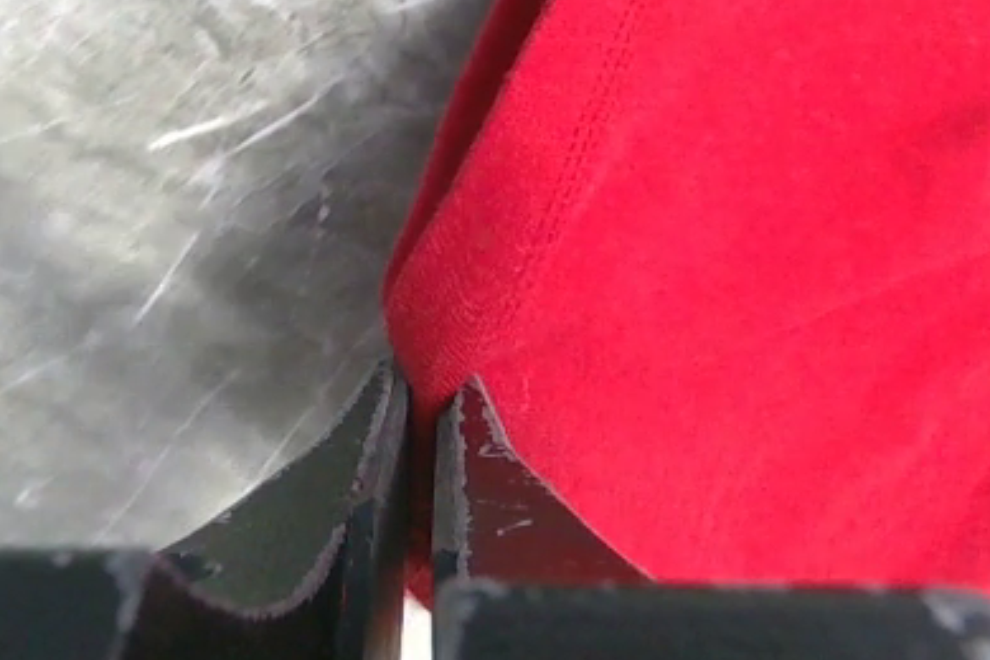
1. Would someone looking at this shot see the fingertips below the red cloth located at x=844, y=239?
Yes.
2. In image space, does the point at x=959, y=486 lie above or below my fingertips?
The point at x=959, y=486 appears below the fingertips in the picture.
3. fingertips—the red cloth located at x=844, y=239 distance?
About 0.169 m straight-line.
